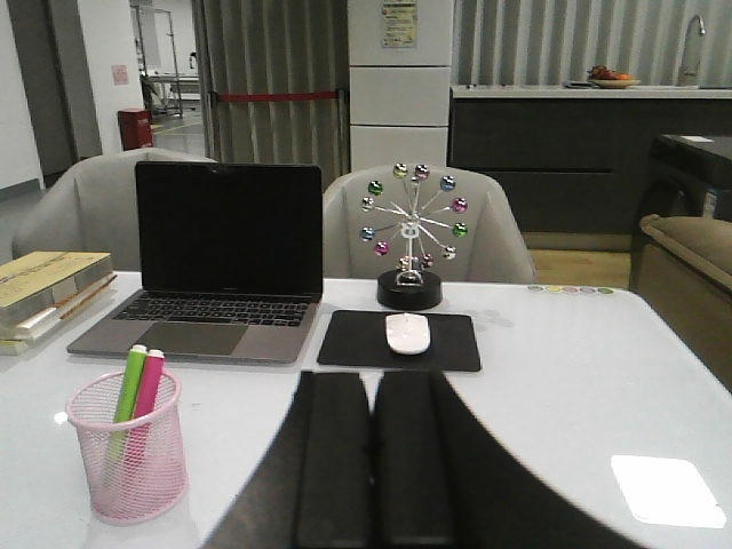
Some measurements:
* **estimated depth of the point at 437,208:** 1.10 meters
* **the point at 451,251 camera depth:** 0.87 meters
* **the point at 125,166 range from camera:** 1.29 meters
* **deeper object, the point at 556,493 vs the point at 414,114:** the point at 414,114
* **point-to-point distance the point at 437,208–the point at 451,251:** 0.25 meters
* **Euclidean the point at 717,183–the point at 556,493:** 1.95 meters
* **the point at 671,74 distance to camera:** 3.69 meters
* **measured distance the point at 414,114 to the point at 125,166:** 2.26 meters
